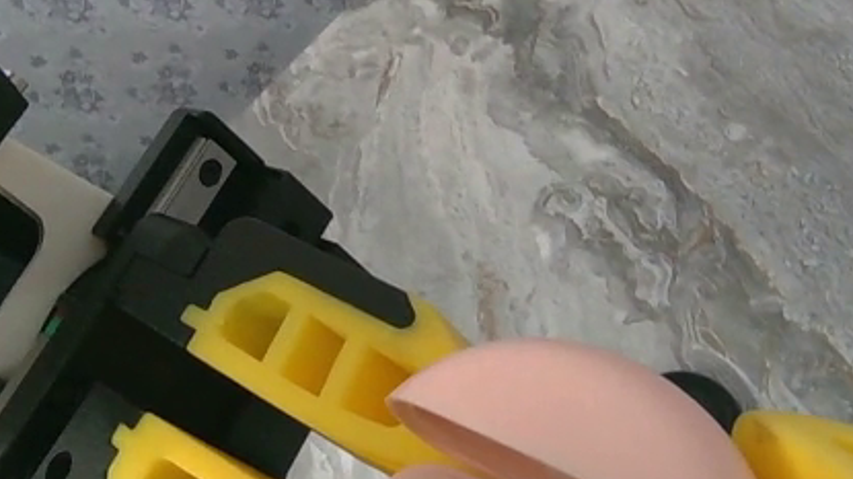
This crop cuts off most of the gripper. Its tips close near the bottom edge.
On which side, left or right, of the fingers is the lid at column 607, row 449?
right
